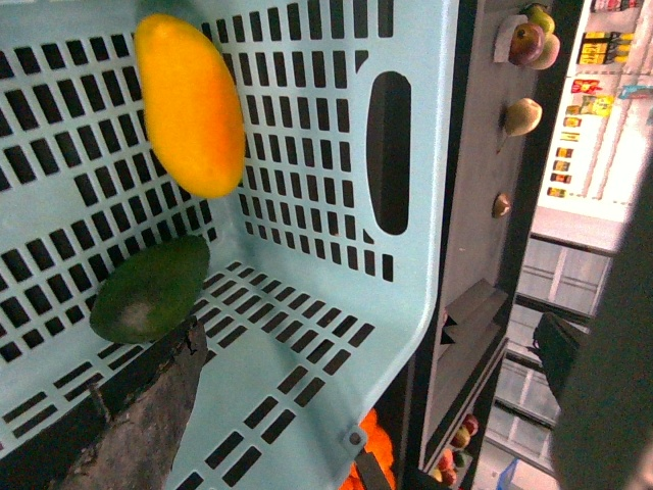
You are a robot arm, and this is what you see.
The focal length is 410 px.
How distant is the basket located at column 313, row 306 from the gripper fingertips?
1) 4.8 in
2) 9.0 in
2) 9.0 in
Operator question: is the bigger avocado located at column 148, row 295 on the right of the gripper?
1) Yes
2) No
2) No
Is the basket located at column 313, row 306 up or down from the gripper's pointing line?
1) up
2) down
2) down
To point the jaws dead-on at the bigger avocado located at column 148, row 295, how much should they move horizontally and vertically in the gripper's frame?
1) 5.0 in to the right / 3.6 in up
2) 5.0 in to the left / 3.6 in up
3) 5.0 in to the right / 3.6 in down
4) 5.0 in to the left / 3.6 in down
4) 5.0 in to the left / 3.6 in down
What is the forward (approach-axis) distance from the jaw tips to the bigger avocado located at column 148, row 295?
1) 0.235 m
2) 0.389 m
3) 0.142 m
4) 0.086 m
3) 0.142 m
